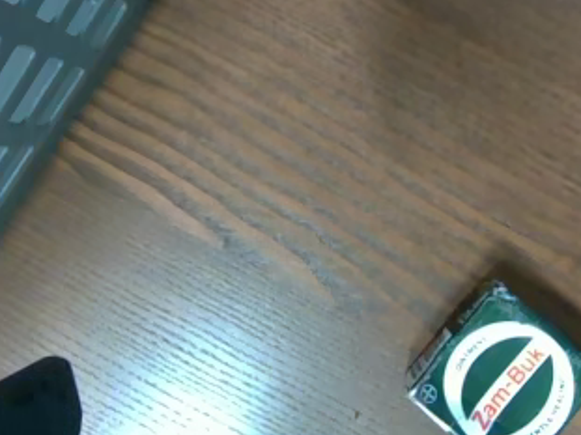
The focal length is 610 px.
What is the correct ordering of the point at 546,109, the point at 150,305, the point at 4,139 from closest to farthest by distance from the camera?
the point at 4,139
the point at 546,109
the point at 150,305

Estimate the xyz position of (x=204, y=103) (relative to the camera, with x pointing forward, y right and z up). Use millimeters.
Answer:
(295, -40, 55)

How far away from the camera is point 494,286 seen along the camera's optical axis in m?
0.263

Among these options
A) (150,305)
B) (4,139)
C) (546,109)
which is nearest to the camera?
(4,139)

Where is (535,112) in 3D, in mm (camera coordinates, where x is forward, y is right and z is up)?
(277, 117, 50)

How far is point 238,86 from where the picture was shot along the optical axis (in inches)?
11.53

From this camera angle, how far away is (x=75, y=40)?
0.235 m

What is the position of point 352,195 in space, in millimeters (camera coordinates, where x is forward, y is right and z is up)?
(289, 30, 11)

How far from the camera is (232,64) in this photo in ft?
0.961

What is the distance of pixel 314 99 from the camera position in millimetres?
289

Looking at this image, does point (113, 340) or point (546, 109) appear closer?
point (546, 109)

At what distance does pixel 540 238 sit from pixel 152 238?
0.608ft

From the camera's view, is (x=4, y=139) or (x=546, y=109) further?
(x=546, y=109)

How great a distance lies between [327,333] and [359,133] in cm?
9.6

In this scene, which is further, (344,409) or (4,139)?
(344,409)

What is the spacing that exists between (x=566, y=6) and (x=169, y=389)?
0.870 ft

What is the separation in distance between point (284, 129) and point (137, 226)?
8.4cm

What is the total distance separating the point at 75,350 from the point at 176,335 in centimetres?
4.9

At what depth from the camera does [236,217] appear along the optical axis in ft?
0.968

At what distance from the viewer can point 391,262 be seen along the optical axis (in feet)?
0.943

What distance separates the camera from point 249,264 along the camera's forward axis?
0.969 feet

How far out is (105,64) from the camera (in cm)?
28.9

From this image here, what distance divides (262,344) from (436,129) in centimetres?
13.2
